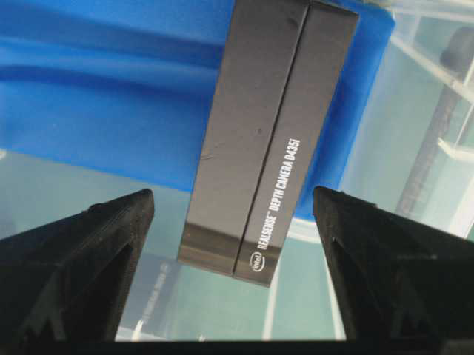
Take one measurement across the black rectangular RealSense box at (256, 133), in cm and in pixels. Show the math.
Physical size ≈ 5.0 cm
Opposite edges: (208, 120), (313, 150)
Size in pixels = √((313 − 208)² + (150 − 120)²) = 109 px
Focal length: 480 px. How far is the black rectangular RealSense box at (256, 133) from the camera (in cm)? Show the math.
Depth = focal length × physical size / size in pixels = 480 × 5.0 / 109 = 22.0 cm
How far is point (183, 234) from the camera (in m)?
0.25
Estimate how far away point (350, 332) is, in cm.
12.1
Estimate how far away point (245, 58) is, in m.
0.21
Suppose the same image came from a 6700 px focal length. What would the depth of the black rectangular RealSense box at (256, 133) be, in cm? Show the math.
Depth = focal length × physical size / size in pixels = 6700 × 5.0 / 109 = 307.3 cm
